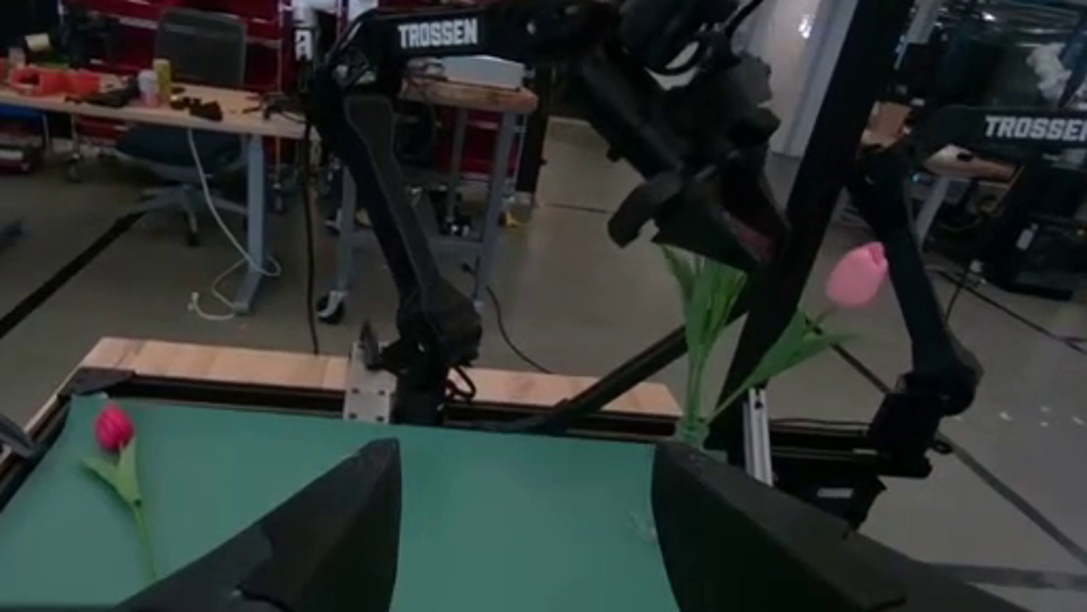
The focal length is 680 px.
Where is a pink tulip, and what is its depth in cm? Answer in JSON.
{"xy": [858, 276], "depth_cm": 49.0}
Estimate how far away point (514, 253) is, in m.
3.961
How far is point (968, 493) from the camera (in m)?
2.472
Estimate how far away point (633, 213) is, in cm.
46.8
